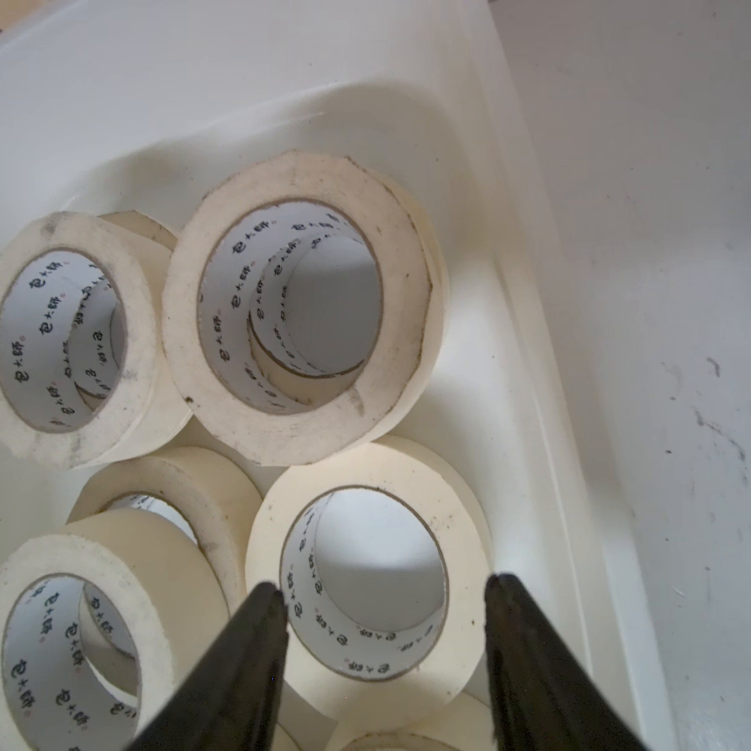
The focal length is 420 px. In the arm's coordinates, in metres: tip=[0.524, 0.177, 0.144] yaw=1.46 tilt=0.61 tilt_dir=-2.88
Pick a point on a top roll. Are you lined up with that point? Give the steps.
Top roll: at (62, 324)
Going straight down, the gripper lands at: (428, 514)
Offset right in the image ≈ -0.204 m
Offset up in the image ≈ 0.086 m
Image right, in the arm's axes = (cos(yaw), sin(yaw)) = (cos(1.46), sin(1.46)) = (0.111, 0.994)
Image up, in the arm's axes = (-sin(yaw), cos(yaw)) = (-0.994, 0.111)
Move = offset right × image right + offset up × image up = -0.204 × (0.111, 0.994) + 0.086 × (-0.994, 0.111) = (-0.108, -0.193) m
New position = tip + move = (0.524, 0.177) + (-0.108, -0.193) = (0.416, -0.016) m
Distance to move = √((-0.108)² + (-0.193)²) = 0.221 m
Lined up (within 0.02 m)? 0.221 ≥ 0.02, so no
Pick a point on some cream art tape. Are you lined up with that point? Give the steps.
Cream art tape: at (308, 280)
Going straight down, the gripper lands at: (428, 514)
Offset right in the image ≈ -0.071 m
Offset up in the image ≈ 0.110 m
Image right, in the arm's axes = (cos(yaw), sin(yaw)) = (cos(1.46), sin(1.46)) = (0.111, 0.994)
Image up, in the arm's axes = (-sin(yaw), cos(yaw)) = (-0.994, 0.111)
Move = offset right × image right + offset up × image up = -0.071 × (0.111, 0.994) + 0.110 × (-0.994, 0.111) = (-0.117, -0.058) m
New position = tip + move = (0.524, 0.177) + (-0.117, -0.058) = (0.407, 0.119) m
Distance to move = √((-0.117)² + (-0.058)²) = 0.131 m
Lined up (within 0.02 m)? 0.131 ≥ 0.02, so no
